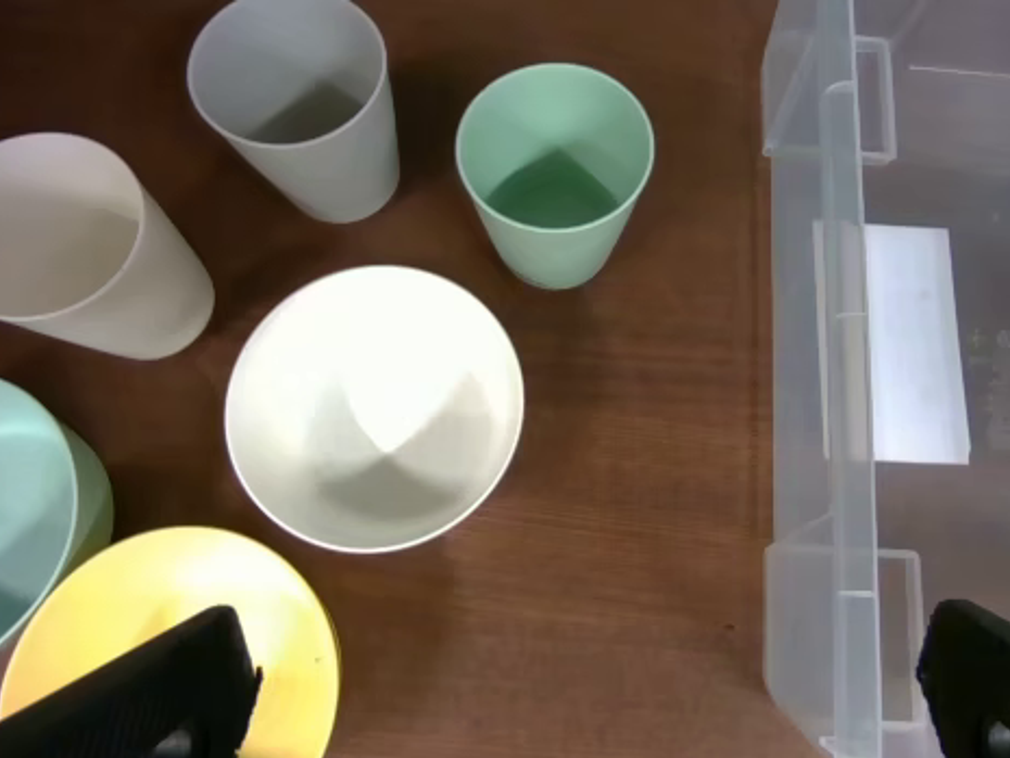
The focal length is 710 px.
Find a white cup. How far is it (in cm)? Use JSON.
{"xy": [59, 253], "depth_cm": 30.3}
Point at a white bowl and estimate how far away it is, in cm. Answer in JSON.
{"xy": [379, 389], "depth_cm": 33.1}
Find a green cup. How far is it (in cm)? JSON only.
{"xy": [557, 140], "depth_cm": 32.8}
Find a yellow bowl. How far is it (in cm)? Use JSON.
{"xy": [185, 567], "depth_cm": 28.5}
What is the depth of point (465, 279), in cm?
35.3
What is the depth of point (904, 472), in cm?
33.9
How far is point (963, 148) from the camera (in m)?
0.384
